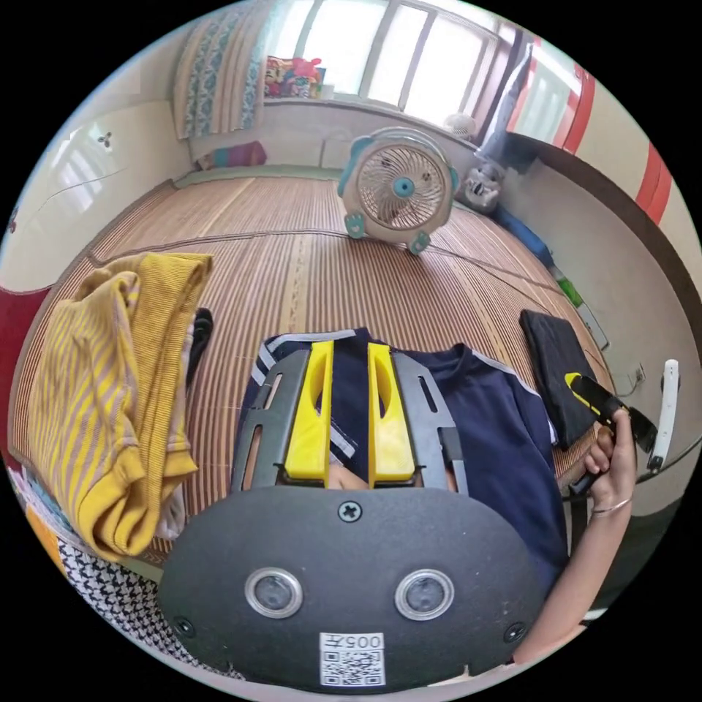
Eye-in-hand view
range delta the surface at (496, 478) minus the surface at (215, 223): -20 cm
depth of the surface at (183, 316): 16 cm
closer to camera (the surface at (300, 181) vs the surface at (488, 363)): the surface at (488, 363)
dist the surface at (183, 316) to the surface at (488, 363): 44 cm
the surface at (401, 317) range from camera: 35 cm
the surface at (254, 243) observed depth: 39 cm
